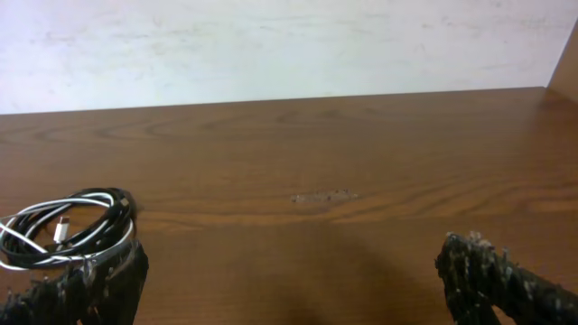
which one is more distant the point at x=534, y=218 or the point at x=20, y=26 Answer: The point at x=20, y=26.
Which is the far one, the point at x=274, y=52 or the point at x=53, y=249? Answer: The point at x=274, y=52.
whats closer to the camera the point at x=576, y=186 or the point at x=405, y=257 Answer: The point at x=405, y=257.
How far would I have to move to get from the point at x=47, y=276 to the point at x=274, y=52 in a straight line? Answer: 0.473 m.
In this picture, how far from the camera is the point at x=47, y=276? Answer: 0.285 m.
